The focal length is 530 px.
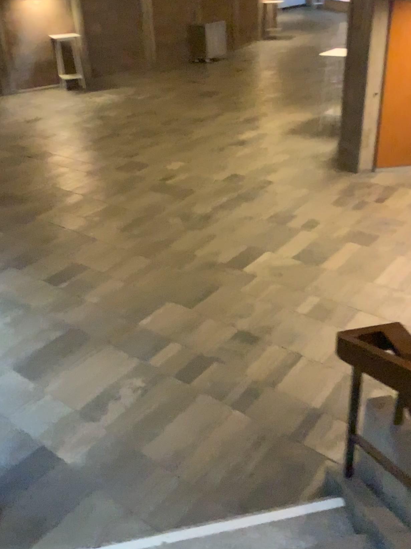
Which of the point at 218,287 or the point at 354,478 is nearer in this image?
the point at 354,478

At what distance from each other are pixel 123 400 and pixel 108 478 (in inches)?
24.2

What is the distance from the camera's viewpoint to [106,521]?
275 centimetres

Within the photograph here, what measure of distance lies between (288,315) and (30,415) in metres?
2.04

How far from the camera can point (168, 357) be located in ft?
12.8

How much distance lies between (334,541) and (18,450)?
1878 millimetres

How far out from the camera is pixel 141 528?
8.85 ft

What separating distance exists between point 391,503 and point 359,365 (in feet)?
2.46

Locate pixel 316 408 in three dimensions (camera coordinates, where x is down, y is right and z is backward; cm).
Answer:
(85, 70, -337)

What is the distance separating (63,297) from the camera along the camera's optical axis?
15.3 ft

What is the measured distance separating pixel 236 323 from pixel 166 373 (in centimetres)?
76

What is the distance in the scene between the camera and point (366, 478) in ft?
8.56

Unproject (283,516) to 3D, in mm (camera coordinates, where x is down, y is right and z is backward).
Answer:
(1157, 377, -2567)

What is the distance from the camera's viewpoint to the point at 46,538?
8.79ft

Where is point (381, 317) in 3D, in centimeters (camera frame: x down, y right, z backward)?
(34, 138, -415)

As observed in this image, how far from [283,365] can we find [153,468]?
1.19 metres

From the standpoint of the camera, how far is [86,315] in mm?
4420

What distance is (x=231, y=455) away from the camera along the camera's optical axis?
3089 millimetres

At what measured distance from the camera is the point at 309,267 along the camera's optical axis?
15.9 ft
